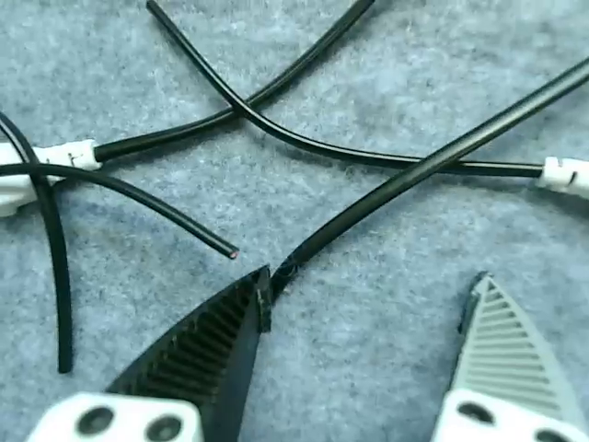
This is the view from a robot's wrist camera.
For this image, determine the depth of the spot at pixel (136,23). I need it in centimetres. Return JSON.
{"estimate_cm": 13.3}
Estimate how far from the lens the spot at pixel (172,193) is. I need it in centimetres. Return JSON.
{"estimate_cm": 13.2}
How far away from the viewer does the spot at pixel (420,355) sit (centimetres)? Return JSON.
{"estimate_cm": 12.1}
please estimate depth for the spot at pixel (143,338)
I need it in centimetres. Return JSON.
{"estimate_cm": 13.3}
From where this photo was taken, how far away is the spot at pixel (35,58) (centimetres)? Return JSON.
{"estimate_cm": 13.8}
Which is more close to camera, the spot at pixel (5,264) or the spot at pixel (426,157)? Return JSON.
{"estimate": "spot at pixel (426,157)"}
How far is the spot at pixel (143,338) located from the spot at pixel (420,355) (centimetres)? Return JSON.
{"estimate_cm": 8.6}
